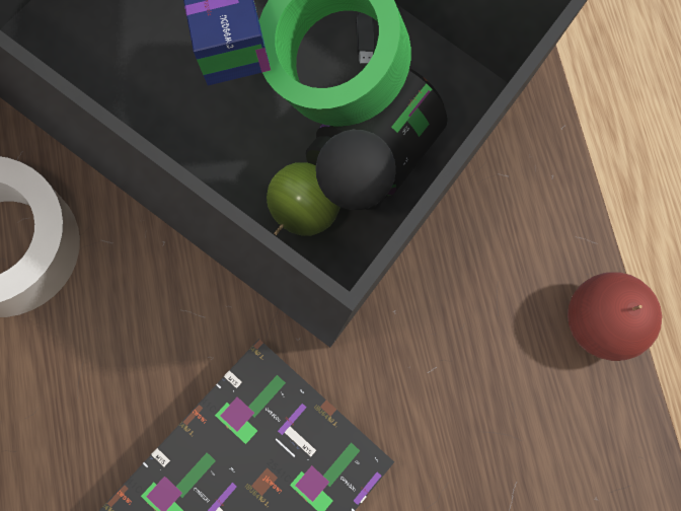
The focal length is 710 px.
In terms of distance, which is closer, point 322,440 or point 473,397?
point 322,440

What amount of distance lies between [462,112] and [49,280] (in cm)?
37.4

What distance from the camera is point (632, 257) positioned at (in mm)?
1301

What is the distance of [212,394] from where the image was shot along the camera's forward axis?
1.724 feet

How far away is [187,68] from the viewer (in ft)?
2.031

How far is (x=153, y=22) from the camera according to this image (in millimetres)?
627

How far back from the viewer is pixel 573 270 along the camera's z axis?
1.993 feet

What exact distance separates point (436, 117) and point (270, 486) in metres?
0.308

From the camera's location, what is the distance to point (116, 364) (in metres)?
0.554

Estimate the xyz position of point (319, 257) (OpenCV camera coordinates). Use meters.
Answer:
(-0.017, 0.001, 0.587)

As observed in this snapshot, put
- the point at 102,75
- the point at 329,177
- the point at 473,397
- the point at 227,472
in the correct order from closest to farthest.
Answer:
the point at 329,177 < the point at 227,472 < the point at 473,397 < the point at 102,75

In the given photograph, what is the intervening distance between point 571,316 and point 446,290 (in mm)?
102

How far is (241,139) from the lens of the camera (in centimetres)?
60.7

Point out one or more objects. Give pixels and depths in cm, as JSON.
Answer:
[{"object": "ball", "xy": [356, 169], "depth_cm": 47.3}, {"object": "plug", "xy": [365, 38], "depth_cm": 63.3}]

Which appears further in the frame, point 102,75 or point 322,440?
point 102,75

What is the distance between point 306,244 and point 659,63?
44.31 inches

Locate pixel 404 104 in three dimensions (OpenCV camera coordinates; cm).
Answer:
(5.0, -11.6, 54.2)

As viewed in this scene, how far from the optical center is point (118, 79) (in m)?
0.611
